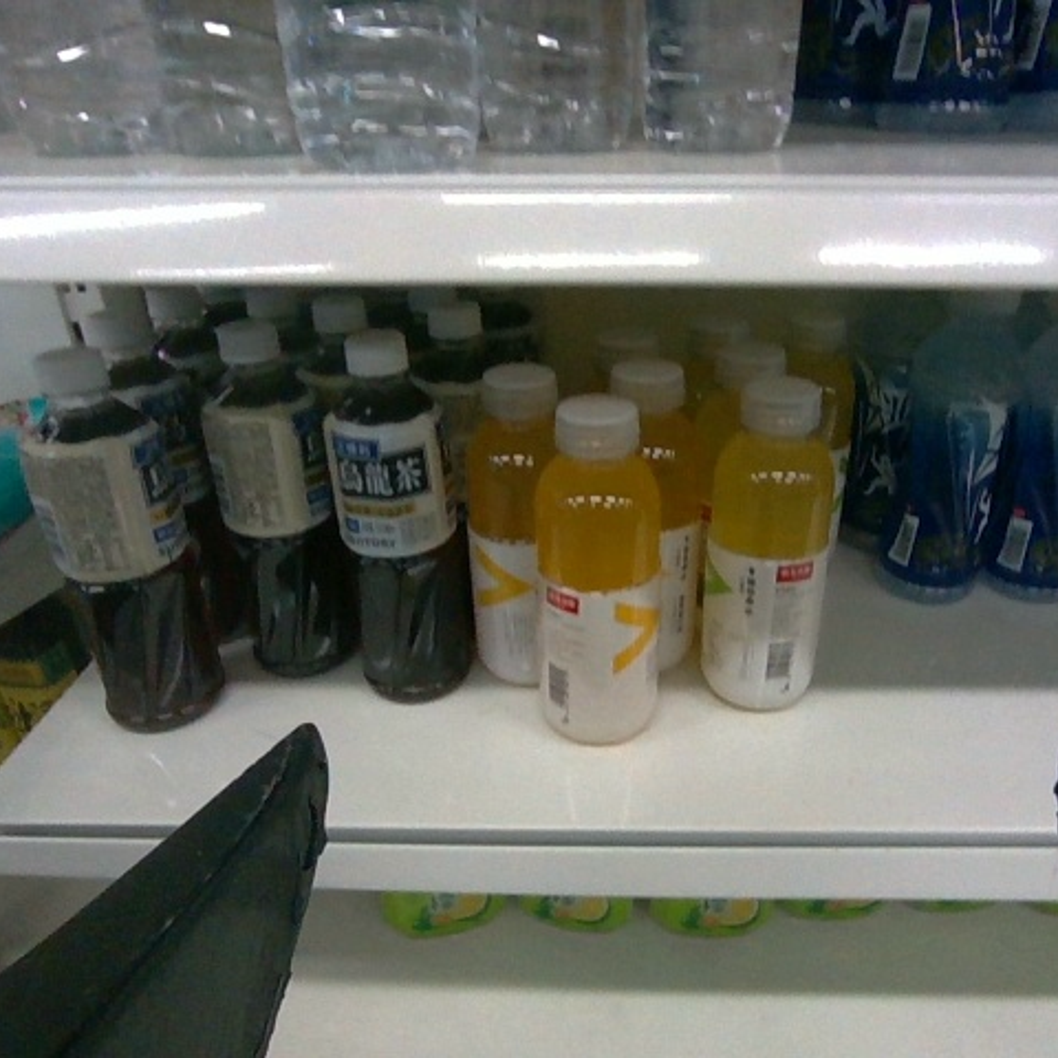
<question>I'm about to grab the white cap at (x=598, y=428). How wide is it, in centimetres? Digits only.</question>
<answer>3.8</answer>
